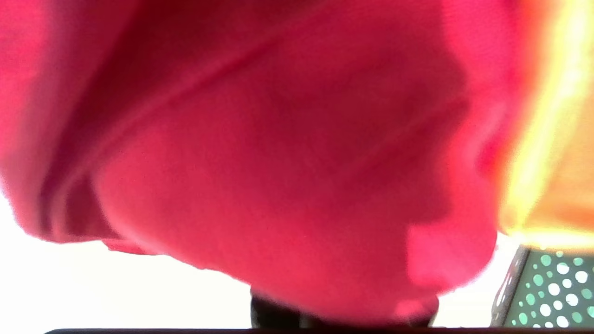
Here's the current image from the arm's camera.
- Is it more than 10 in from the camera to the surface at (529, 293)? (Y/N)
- Y
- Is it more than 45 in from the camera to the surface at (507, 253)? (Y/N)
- N
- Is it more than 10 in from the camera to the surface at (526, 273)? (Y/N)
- Y
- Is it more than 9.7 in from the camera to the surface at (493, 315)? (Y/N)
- Y
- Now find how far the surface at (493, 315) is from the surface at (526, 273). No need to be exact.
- about 4 in
